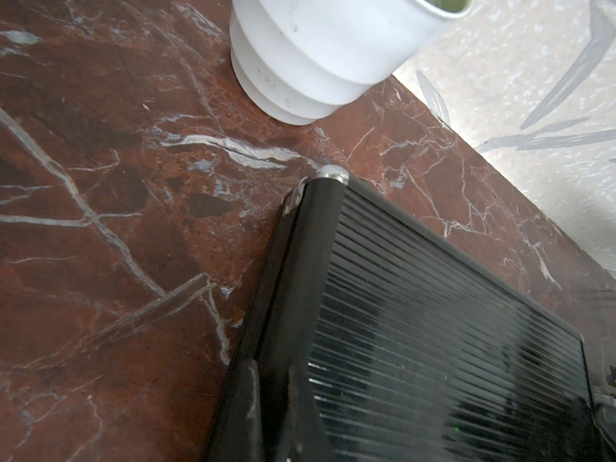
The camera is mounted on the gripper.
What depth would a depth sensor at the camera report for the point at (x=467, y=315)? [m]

0.174 m

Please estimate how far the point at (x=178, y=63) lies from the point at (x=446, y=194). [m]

0.292 m

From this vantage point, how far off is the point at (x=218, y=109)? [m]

0.178 m

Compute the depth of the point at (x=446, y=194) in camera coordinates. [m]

0.310 m

